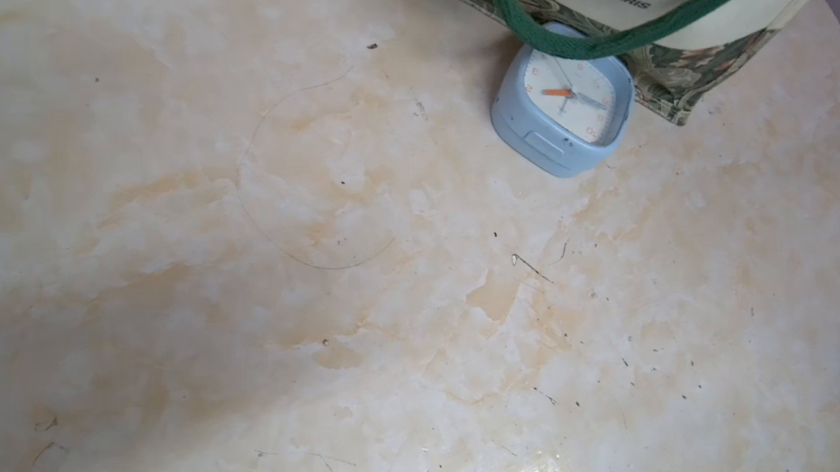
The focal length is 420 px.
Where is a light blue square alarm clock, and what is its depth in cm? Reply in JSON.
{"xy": [563, 101], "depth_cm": 30.0}
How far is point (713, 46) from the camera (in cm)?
29.5
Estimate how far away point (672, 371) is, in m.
0.301
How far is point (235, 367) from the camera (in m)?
0.231
